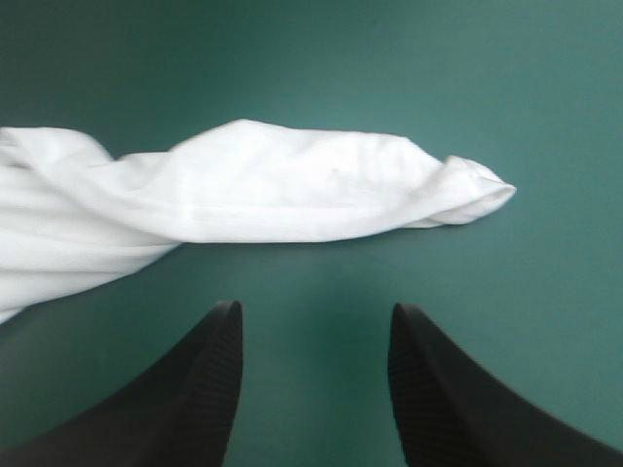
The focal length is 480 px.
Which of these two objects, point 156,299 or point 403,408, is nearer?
point 403,408

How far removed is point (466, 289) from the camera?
0.857ft

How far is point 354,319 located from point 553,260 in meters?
0.112

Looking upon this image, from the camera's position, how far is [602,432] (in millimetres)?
241

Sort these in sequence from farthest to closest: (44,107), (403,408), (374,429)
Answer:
(44,107) → (374,429) → (403,408)

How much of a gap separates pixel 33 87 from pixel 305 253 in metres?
0.209

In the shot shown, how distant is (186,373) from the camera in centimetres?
8.5

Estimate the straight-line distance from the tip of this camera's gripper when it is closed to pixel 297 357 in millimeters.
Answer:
146

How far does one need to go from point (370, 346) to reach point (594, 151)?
6.58 inches

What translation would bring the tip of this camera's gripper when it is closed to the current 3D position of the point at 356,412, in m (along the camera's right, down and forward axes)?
(0.023, 0.073, 0.129)

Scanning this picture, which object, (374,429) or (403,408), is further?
(374,429)

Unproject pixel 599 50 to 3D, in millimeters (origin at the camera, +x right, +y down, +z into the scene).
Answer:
(171, -95, 288)

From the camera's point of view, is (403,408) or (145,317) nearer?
(403,408)

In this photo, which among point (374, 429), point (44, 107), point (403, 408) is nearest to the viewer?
point (403, 408)

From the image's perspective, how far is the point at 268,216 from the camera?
0.267 meters

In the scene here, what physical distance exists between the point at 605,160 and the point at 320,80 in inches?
6.68

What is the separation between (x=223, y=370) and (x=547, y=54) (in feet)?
0.912

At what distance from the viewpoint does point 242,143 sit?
0.898ft

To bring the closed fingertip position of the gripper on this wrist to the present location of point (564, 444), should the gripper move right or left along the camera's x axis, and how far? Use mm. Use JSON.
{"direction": "right", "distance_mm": 33}

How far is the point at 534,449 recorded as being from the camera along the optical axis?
0.063 metres

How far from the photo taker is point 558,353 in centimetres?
25.1

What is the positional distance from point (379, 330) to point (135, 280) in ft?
0.461

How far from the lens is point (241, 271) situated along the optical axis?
274mm

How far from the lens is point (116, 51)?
31.6 centimetres

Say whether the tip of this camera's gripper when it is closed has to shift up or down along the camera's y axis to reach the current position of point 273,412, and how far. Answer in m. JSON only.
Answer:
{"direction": "down", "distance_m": 0.074}

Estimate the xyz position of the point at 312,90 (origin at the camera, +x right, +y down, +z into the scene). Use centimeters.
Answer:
(0.1, -7.4, 29.8)

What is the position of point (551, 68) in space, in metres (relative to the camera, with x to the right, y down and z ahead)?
(0.143, -0.084, 0.287)
